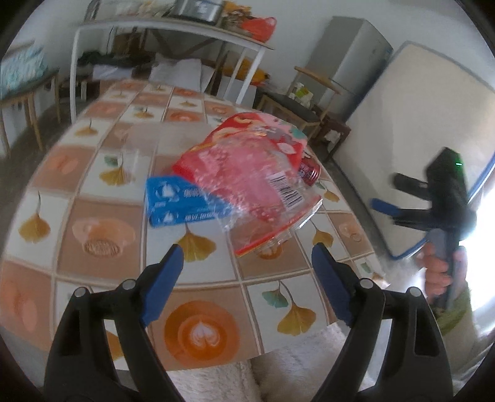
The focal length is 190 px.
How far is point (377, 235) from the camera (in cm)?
129.4
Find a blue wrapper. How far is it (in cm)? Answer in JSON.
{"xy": [174, 201], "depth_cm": 18.2}
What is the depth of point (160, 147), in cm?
28.6
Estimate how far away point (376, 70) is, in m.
1.422
